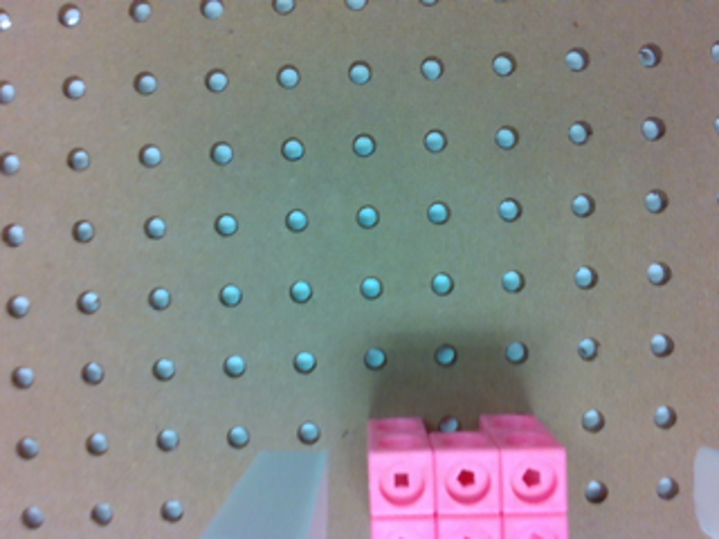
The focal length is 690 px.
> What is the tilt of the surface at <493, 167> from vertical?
90°
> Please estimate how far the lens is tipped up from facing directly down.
2°
